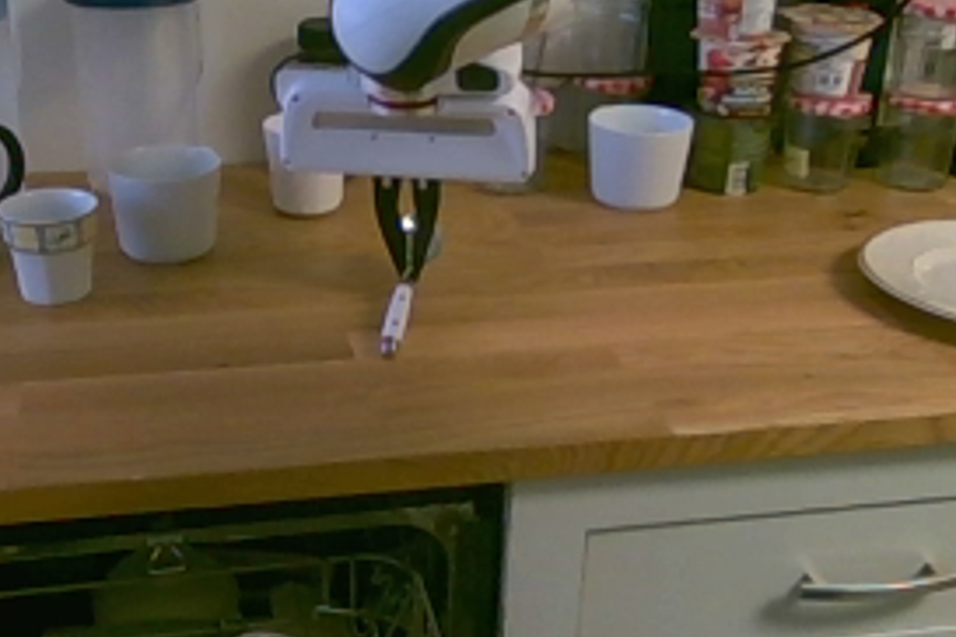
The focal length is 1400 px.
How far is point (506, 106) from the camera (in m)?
1.03
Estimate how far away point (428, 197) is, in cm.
110.6
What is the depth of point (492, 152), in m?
1.06
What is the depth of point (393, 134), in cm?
107.5
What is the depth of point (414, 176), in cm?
109.4
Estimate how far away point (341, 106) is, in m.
1.07
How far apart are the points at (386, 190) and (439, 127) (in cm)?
7.3
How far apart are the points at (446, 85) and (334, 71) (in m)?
0.10
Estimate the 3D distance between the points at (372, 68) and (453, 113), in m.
0.17
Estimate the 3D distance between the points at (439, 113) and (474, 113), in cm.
2.7
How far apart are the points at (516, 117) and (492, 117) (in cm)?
2.0
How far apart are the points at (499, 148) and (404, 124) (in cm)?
7.4
